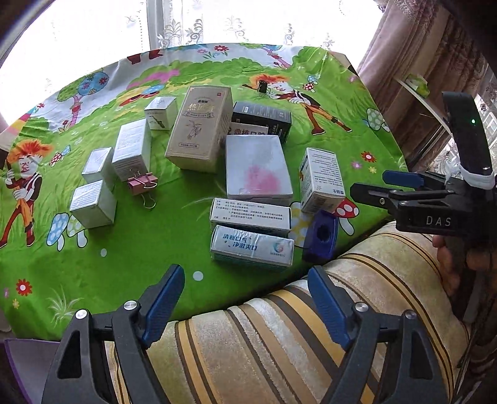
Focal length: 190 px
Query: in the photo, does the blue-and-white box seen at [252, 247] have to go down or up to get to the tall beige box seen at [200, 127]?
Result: up
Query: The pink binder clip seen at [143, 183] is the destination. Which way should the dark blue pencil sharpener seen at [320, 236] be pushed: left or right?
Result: left
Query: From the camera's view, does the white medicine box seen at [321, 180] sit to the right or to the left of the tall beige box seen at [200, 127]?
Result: right
